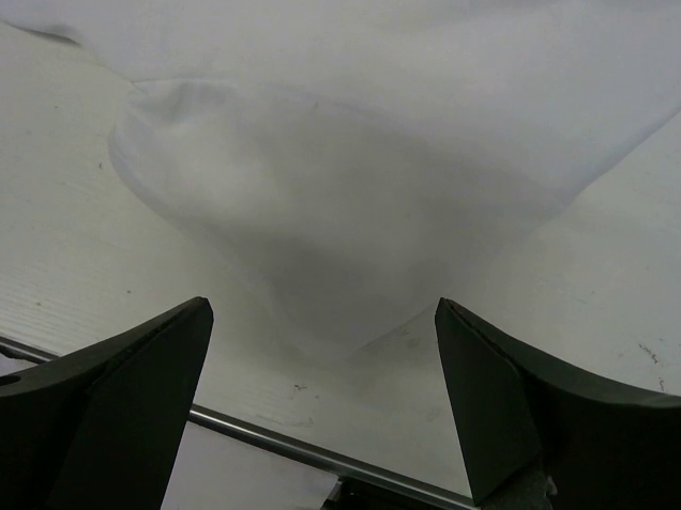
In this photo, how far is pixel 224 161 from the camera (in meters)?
0.19

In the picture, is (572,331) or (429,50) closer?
(429,50)

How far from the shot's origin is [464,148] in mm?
172

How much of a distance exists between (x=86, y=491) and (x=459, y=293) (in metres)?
0.17

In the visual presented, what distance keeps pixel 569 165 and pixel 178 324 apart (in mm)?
159

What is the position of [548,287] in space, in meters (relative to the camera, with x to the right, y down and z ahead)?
(0.098, 0.015, 0.195)

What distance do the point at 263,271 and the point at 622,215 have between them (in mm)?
163

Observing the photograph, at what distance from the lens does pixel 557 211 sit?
0.18 meters

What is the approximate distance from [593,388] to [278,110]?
0.15 meters

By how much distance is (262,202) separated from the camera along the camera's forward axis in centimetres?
19.3

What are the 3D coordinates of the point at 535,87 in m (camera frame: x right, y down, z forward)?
(0.074, -0.064, 0.159)

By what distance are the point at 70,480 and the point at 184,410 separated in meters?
0.05

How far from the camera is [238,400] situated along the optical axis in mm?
253

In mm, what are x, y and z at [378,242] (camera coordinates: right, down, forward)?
(18, -6, 195)

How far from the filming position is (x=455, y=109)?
166 millimetres

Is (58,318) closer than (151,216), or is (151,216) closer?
(151,216)

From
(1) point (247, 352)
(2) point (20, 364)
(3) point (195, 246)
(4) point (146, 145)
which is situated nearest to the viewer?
(4) point (146, 145)

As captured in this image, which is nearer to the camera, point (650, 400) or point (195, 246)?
point (650, 400)

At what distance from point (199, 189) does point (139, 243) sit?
0.05 meters

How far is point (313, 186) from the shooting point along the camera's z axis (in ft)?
0.61

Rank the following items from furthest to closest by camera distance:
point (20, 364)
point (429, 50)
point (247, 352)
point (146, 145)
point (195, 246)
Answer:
1. point (20, 364)
2. point (247, 352)
3. point (195, 246)
4. point (146, 145)
5. point (429, 50)

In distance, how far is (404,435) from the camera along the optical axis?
25.0 centimetres

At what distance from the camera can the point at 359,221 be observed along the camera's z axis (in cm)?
19.2
